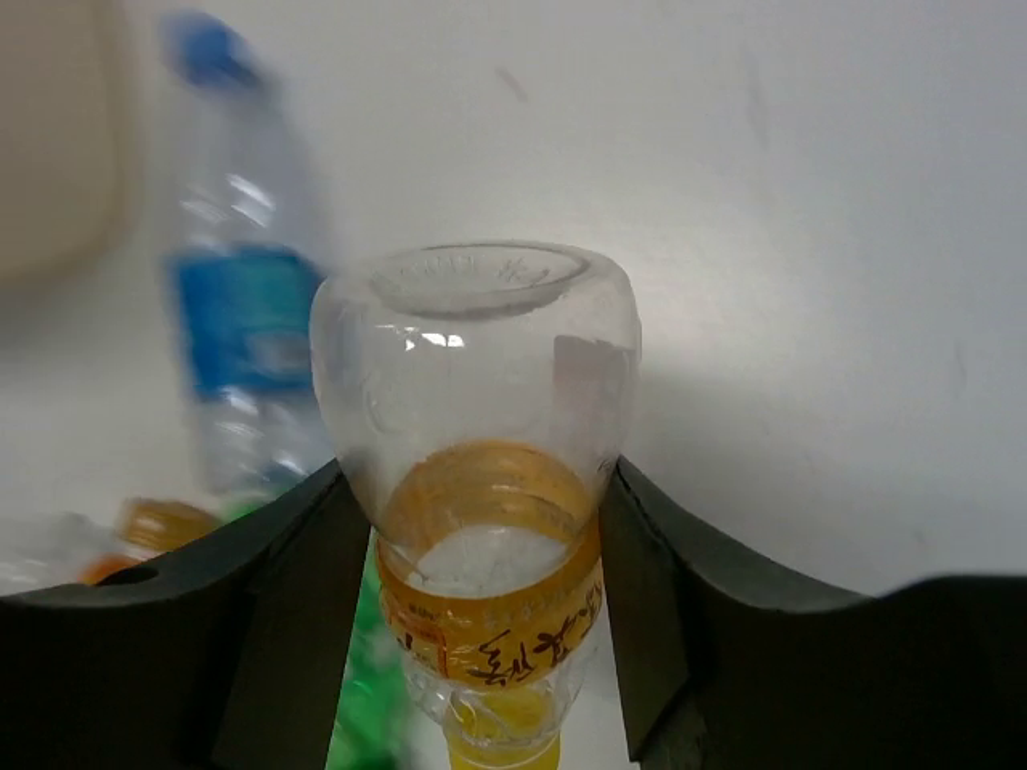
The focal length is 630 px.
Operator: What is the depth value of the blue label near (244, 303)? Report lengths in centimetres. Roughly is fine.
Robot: approx. 27 cm
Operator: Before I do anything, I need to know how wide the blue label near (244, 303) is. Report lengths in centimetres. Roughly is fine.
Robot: approx. 5 cm
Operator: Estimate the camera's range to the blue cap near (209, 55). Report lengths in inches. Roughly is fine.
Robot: approx. 12 in
